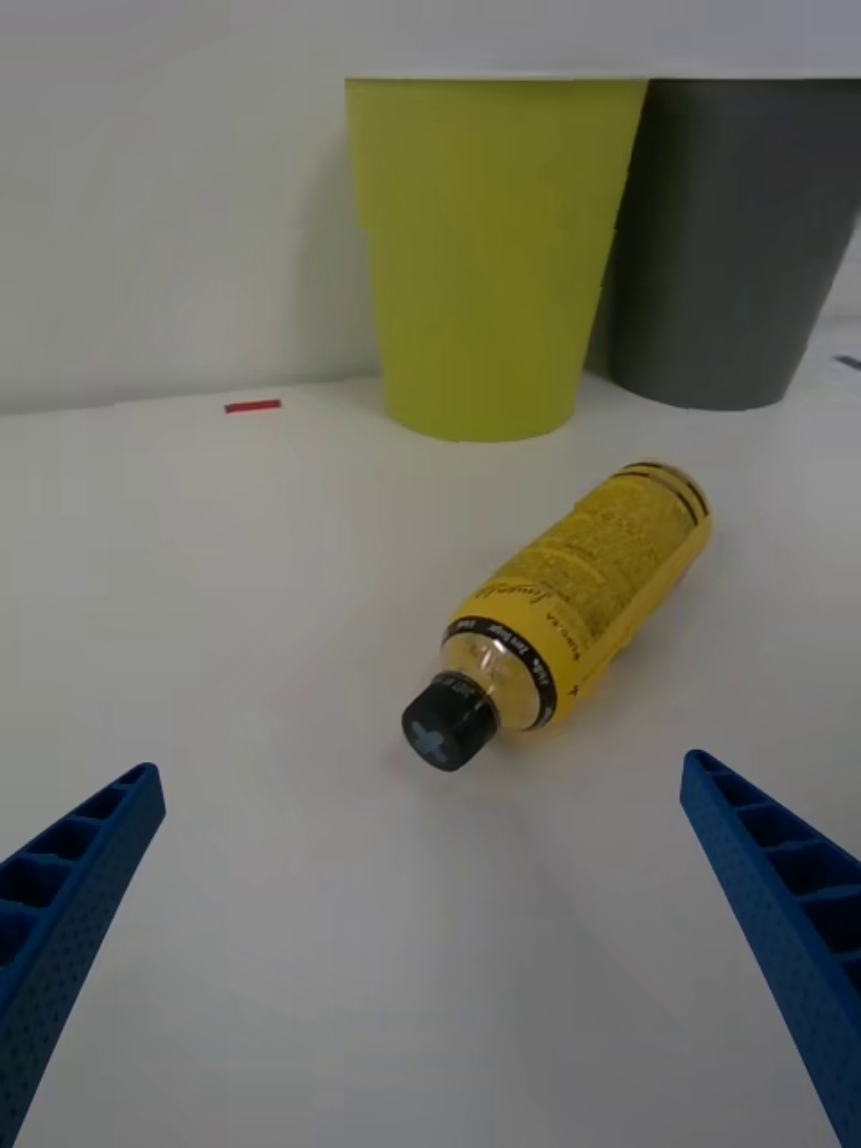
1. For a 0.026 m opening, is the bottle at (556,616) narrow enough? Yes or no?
no
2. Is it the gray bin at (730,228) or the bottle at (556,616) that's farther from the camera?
the gray bin
